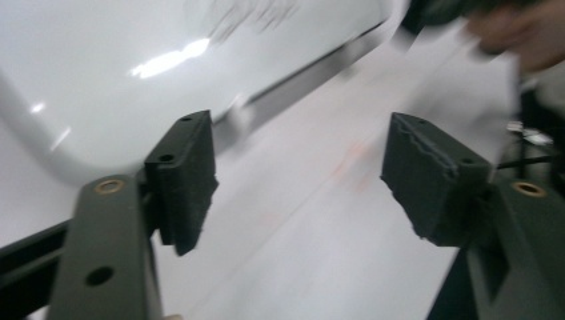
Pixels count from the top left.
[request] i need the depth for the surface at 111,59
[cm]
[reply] 17.1 centimetres
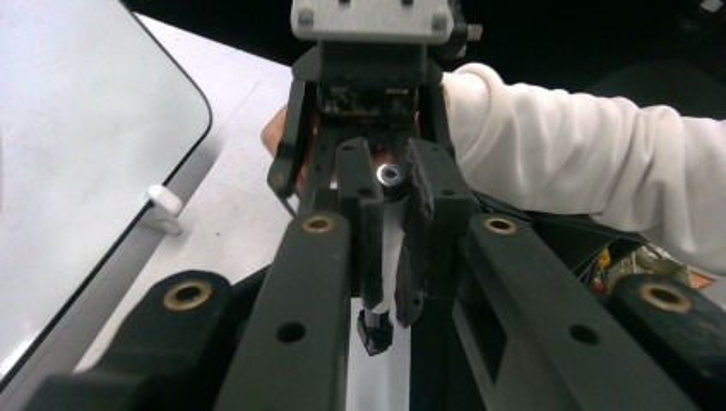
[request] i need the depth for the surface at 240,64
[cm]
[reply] 46.0 centimetres
